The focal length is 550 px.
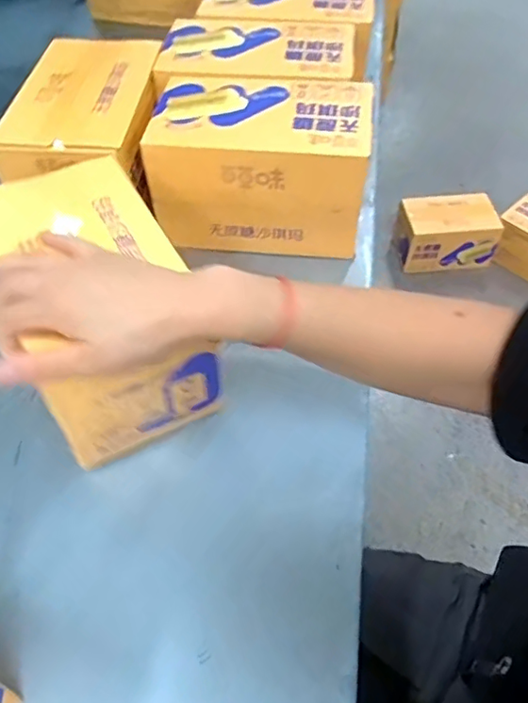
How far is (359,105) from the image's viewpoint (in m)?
0.542

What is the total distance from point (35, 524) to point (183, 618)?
0.143m

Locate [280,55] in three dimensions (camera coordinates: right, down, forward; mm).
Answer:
(18, -325, 605)

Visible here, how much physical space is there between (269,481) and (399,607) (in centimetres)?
15.9

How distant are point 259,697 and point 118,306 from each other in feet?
0.900

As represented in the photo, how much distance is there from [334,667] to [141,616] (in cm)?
14.0

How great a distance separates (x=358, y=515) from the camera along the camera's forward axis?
43.6 centimetres

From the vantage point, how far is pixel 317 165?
51.3 cm

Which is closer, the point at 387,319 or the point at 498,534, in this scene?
the point at 387,319

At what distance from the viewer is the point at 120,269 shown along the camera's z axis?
37.3 centimetres

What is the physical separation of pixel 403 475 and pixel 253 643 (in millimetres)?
711

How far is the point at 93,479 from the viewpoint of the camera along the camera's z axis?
1.517 feet

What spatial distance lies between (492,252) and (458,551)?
0.736 m

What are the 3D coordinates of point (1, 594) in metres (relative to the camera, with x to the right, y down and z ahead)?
(-0.196, 0.181, 0.412)

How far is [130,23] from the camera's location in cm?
94.1

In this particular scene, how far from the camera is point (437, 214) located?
50.55 inches

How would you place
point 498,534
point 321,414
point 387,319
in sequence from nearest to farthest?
1. point 387,319
2. point 321,414
3. point 498,534

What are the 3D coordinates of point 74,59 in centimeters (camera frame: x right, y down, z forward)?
(-20.7, -31.8, 60.2)

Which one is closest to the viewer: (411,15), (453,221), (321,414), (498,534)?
(321,414)

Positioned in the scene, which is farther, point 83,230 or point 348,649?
point 83,230

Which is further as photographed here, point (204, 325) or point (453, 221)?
point (453, 221)

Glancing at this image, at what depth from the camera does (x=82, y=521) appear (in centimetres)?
44.1

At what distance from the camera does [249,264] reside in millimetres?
616
